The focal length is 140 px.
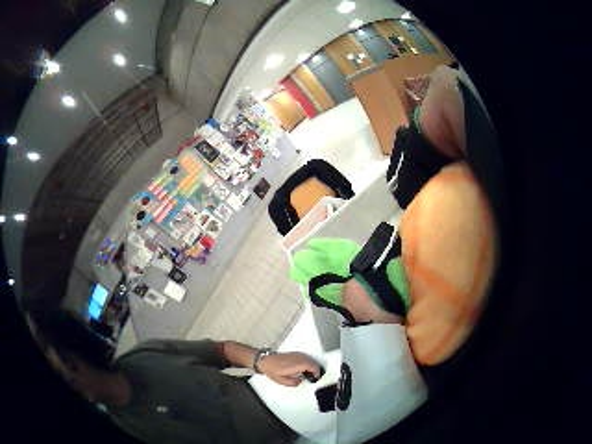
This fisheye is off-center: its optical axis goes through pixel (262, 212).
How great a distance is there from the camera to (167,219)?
1.870 metres

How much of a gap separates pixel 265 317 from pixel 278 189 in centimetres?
139.4

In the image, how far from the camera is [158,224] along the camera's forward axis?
1780 mm

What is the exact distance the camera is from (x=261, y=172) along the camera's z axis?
3.055 m

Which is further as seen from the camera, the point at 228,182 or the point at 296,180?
the point at 228,182

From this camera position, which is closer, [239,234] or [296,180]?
[296,180]

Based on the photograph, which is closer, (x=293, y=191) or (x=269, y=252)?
(x=293, y=191)

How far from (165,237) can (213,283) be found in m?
1.120

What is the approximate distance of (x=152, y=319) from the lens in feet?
4.946

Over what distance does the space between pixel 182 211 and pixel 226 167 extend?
1.136 metres

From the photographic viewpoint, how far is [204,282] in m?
2.133

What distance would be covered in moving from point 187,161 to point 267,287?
2.242m

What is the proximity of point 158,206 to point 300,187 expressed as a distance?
6.551ft

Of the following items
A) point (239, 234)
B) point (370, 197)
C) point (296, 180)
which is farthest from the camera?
point (239, 234)

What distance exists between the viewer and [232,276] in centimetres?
224.4

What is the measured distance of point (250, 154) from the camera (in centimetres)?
290.2

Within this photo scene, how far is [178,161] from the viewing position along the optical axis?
6.653ft

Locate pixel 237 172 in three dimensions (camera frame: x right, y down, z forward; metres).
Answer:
(-0.480, -0.757, 2.684)

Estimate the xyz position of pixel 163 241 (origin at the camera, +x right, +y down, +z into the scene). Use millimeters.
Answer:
(-1451, 432, 1808)

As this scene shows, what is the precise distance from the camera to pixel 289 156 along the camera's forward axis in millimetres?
3669

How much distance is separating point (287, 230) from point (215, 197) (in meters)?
1.865

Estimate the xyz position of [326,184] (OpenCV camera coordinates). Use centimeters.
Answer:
(41.2, -18.2, 87.0)

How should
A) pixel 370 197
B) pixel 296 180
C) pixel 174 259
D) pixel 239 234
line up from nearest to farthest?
pixel 370 197, pixel 296 180, pixel 174 259, pixel 239 234
